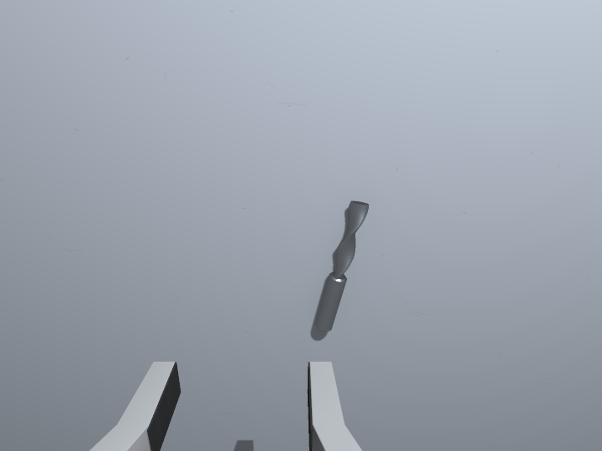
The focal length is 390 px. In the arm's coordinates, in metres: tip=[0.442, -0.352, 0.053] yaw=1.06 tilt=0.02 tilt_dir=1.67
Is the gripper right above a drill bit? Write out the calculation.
Drill bit: pixel (342, 264)
Going straight down, the gripper lands at: (260, 265)
Error right in the image: about 0.050 m
Error up in the image: about 0.005 m
Image right, in the arm's axes = (cos(yaw), sin(yaw)) = (cos(1.06), sin(1.06)) = (0.489, 0.872)
Image up, in the arm's axes = (-sin(yaw), cos(yaw)) = (-0.872, 0.489)
Move = error right * image right + error up * image up = 0.050 * (0.489, 0.872) + 0.005 * (-0.872, 0.489) = (0.020, 0.046) m
Target = tip + move = (0.442, -0.352) + (0.020, 0.046) = (0.462, -0.306) m
Length of the move = sqrt(0.020^2 + 0.046^2) = 0.050 m
Lined up (within 0.02 m)? 0.050 >= 0.02, so no
